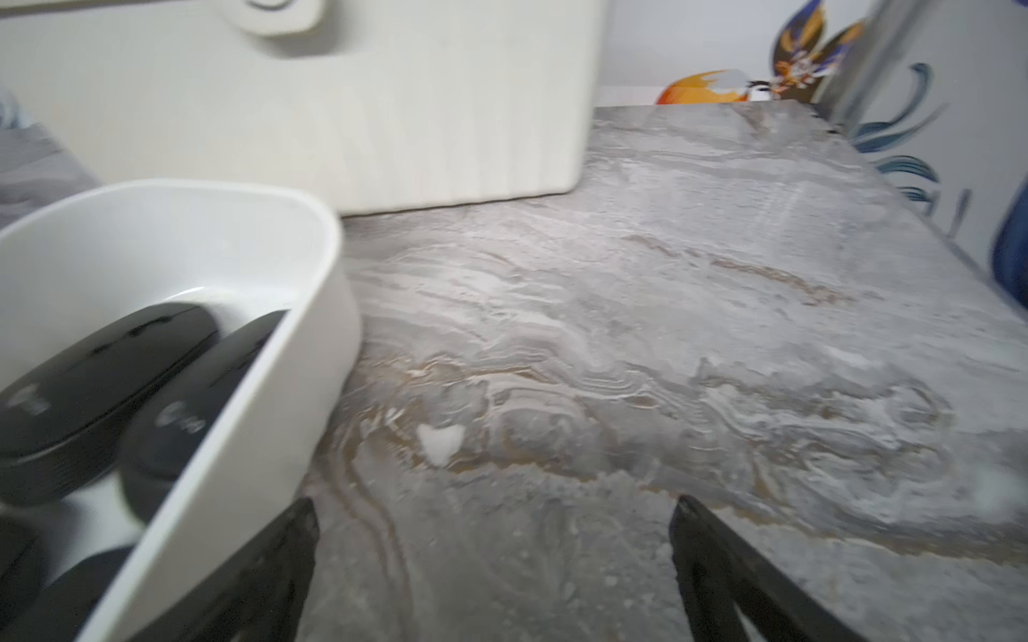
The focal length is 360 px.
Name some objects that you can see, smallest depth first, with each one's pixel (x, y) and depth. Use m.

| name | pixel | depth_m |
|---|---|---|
| black computer mouse | [158, 443] | 0.125 |
| white plastic box | [73, 267] | 0.177 |
| white plastic box | [381, 105] | 0.199 |

